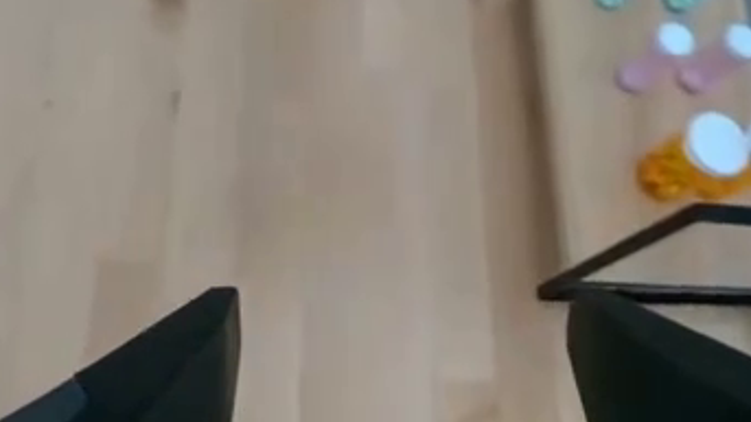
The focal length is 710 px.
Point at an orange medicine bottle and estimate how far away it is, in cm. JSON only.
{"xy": [692, 167], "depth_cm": 50.5}
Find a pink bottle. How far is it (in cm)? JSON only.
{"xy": [736, 49], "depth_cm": 51.1}
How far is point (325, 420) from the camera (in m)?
0.47
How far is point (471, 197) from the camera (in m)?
0.55
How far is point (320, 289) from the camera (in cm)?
50.2
